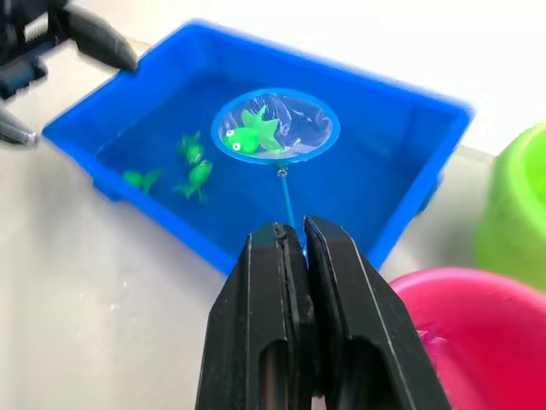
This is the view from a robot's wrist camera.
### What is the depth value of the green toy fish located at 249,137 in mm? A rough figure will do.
212 millimeters.

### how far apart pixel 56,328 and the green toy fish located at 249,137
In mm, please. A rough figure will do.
223 millimeters.

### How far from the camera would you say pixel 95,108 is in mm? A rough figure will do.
319 millimeters.

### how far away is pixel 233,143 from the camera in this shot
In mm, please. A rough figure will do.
221 millimeters.

